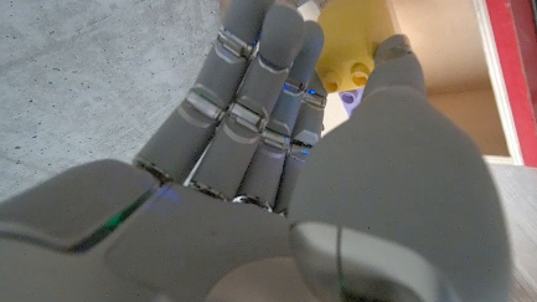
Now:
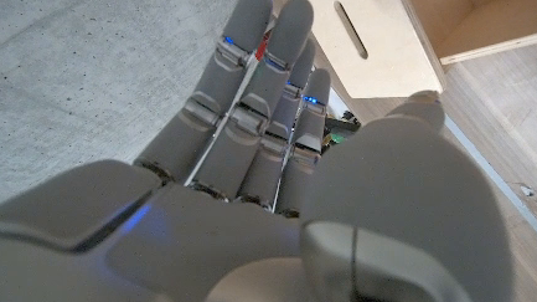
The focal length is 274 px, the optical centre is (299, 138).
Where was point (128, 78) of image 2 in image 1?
[91, 127]
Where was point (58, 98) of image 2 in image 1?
[5, 147]
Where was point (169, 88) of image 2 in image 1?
[136, 138]
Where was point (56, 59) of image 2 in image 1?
[8, 106]
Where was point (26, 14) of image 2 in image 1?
out of view
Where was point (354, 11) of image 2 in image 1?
hidden
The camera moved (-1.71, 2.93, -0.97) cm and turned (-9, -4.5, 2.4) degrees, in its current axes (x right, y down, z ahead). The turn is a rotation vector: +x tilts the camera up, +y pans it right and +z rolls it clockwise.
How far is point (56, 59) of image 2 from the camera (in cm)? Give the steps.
Match in image 1: (8, 106)
Lens distortion: small, but non-square pixels can throw off triangulation
Depth ≈ 50.7 cm
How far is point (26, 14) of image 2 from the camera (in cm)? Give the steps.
Match in image 1: out of view, so can't triangulate
Depth ≈ 41.5 cm
